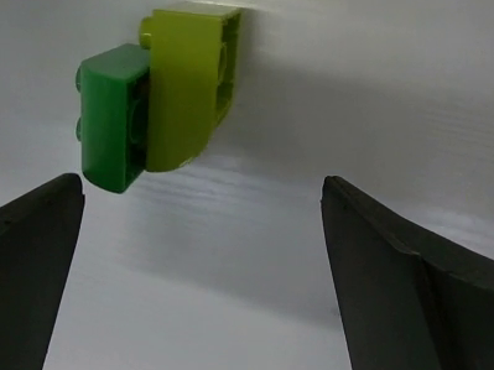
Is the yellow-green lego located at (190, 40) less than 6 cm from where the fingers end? yes
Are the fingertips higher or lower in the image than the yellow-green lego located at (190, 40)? lower
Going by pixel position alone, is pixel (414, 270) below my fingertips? yes
